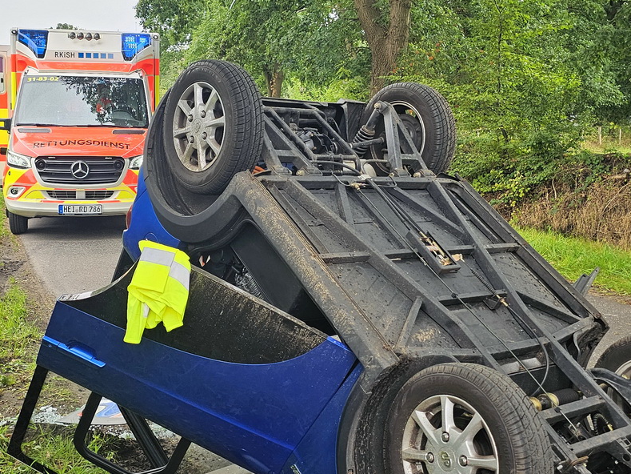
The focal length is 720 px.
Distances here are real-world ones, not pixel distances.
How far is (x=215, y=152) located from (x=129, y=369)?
1.07m

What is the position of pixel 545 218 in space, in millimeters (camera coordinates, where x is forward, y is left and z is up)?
(11241, -3419, 284)

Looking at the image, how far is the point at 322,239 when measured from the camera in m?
2.95

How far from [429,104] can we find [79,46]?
8.54 metres

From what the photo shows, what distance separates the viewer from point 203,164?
3413 millimetres

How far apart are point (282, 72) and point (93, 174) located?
16.9m

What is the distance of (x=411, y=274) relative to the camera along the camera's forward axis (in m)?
3.01

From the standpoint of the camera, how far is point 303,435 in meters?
2.64

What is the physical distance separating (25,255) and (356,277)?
768cm

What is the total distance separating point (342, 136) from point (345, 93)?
18704 millimetres

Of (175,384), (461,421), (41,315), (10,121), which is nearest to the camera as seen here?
(461,421)

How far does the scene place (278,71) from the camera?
27.0 m

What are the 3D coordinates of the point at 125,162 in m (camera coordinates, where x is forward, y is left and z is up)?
(10.66, 2.91, 1.14)

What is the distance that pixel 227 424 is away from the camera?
2825mm

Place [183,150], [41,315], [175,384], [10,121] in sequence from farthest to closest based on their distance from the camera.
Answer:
[10,121] → [41,315] → [183,150] → [175,384]

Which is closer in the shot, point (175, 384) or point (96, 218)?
point (175, 384)

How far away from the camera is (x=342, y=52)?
66.0 ft

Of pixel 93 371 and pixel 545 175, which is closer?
pixel 93 371

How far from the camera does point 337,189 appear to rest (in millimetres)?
3285

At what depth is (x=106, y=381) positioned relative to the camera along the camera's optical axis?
3193 millimetres

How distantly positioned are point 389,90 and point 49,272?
17.9ft

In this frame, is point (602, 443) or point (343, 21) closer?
point (602, 443)

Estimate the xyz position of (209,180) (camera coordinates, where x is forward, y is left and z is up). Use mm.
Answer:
(3266, 492, 262)
